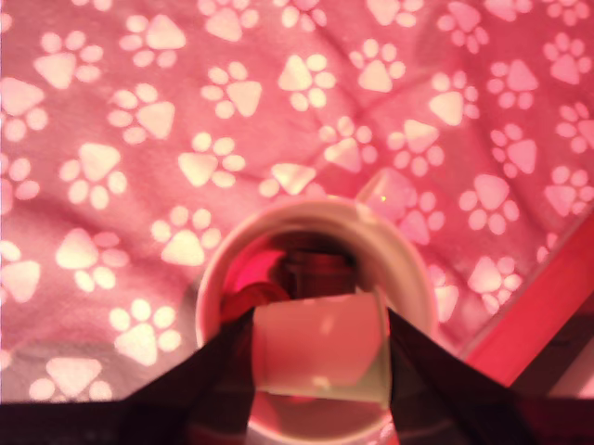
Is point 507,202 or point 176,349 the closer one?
point 176,349

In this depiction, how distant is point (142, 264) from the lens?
0.678ft

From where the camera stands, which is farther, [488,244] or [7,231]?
[488,244]

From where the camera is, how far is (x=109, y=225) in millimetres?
209

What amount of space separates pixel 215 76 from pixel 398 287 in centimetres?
14.9

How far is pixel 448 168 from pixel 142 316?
182 mm

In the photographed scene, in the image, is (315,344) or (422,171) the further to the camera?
(422,171)

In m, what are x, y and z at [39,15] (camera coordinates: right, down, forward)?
(-0.136, -0.110, 0.219)

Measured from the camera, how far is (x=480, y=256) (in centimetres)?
23.4

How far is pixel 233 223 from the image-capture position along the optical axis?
0.717 feet

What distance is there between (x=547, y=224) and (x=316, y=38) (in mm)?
170

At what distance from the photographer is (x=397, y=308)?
0.557 feet

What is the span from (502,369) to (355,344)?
15.9 cm

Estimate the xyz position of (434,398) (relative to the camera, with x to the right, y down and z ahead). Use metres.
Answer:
(0.025, 0.032, 0.079)

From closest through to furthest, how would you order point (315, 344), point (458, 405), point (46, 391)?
point (458, 405) < point (315, 344) < point (46, 391)

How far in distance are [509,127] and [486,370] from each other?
0.140m

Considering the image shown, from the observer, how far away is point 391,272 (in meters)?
0.167

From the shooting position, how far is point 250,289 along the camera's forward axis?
0.568ft

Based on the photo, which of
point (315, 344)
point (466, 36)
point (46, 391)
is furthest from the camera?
point (466, 36)

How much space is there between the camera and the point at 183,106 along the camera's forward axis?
22.3 centimetres

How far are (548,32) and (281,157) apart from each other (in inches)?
7.48

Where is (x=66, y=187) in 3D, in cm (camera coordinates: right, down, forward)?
(-11.6, -1.9, 20.9)

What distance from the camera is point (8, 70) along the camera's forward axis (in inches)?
8.37
